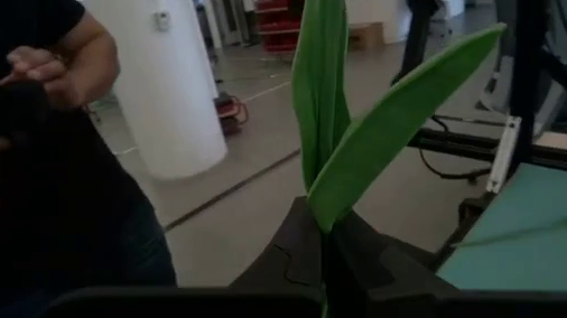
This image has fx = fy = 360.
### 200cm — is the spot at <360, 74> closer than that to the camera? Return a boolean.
False

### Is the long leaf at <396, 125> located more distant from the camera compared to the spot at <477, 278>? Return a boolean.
False

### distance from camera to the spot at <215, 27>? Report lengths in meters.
5.667m

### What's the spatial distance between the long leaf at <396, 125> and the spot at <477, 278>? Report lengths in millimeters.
509mm

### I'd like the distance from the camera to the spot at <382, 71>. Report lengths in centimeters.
448.3cm

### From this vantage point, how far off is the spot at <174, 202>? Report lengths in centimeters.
259.3cm

